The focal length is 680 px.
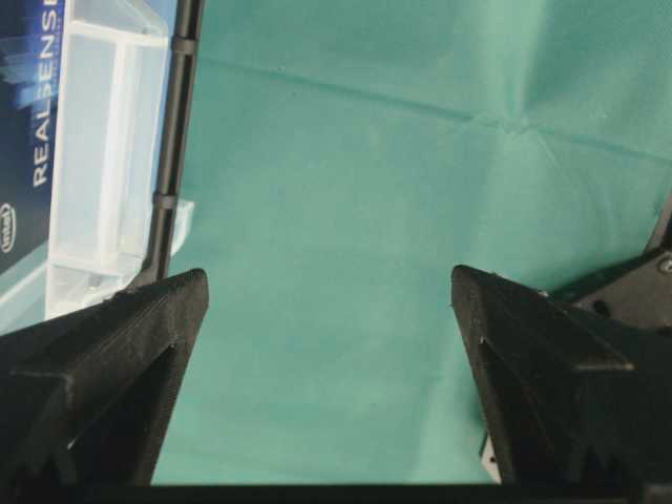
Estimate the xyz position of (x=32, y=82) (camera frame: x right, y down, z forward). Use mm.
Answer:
(-112, -67, 256)

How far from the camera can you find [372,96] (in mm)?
346

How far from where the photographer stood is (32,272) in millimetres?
292

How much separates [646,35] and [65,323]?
316 millimetres

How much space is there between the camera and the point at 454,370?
0.401 meters

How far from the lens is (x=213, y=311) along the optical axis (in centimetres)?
39.5

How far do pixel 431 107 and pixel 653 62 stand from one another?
10.9 cm

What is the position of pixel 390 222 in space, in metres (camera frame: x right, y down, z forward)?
(0.032, -0.021, 0.370)

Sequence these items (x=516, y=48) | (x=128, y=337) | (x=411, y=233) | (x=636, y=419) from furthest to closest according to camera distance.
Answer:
(x=411, y=233) → (x=516, y=48) → (x=128, y=337) → (x=636, y=419)

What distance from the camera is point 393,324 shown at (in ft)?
1.287

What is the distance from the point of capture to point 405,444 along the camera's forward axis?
1.381 ft

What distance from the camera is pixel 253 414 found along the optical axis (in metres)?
0.418

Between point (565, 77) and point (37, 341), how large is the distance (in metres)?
0.303

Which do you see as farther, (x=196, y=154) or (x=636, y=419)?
(x=196, y=154)

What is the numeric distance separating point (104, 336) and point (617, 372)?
0.075 m

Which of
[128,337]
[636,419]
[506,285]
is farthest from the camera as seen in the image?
[506,285]

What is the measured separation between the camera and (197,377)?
1.349ft

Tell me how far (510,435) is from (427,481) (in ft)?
1.074

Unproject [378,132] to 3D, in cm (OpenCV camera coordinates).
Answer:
(2.4, -6.6, 35.3)

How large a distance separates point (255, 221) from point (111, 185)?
0.610ft

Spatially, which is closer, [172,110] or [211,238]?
[172,110]

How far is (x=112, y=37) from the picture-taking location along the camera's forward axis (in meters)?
0.176
